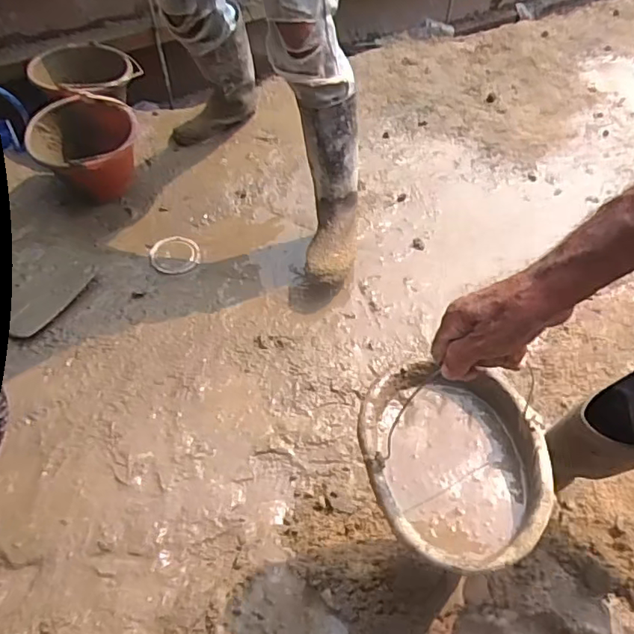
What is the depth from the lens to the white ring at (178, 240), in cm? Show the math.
Edges: (148, 255), (201, 255)
True size parallel to the image plane ≈ 12.1 cm
Size in pixels = 201 − 148 = 53 px
Focal length ≈ 560 px
Distance from the camera = focal length × true size / size in pixels = 560 × 12.1 / 53 = 127.8 cm
